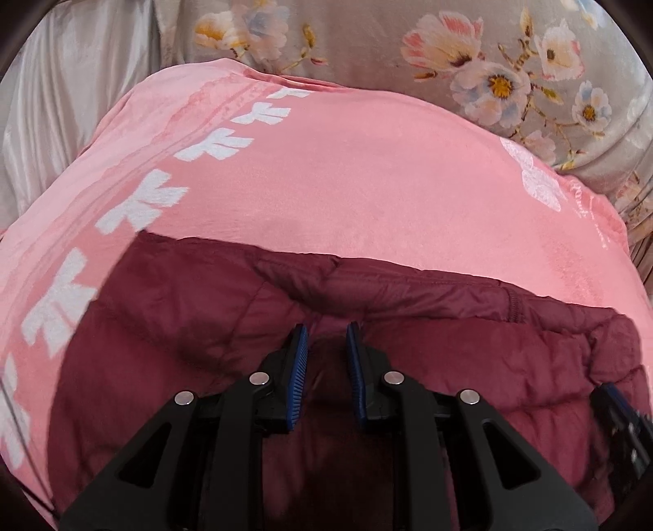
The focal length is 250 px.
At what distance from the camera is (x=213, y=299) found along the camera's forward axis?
12.1 cm

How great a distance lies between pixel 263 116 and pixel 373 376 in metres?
0.472

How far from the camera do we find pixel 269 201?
242mm

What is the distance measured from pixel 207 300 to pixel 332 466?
9.9cm

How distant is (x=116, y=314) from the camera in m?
0.112

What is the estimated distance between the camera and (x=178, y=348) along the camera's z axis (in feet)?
0.352

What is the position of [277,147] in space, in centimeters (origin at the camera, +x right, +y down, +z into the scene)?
(-7.0, -16.8, 32.7)

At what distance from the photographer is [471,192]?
0.996ft

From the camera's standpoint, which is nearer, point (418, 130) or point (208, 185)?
point (208, 185)

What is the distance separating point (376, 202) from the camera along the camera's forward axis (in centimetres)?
25.8

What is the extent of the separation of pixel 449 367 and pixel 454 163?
0.359 meters

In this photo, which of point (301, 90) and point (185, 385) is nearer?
point (185, 385)

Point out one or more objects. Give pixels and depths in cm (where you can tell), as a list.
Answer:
- pink blanket [347, 172]: 29.5 cm
- grey floral quilt [490, 53]
- maroon quilted jacket [449, 347]

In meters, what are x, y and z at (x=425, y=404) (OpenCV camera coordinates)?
(0.029, 0.041, 0.061)

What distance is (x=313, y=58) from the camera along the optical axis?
46.7 centimetres

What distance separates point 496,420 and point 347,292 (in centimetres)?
9.1

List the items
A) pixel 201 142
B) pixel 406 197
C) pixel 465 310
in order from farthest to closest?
pixel 201 142
pixel 406 197
pixel 465 310

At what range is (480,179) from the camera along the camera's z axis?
332 mm
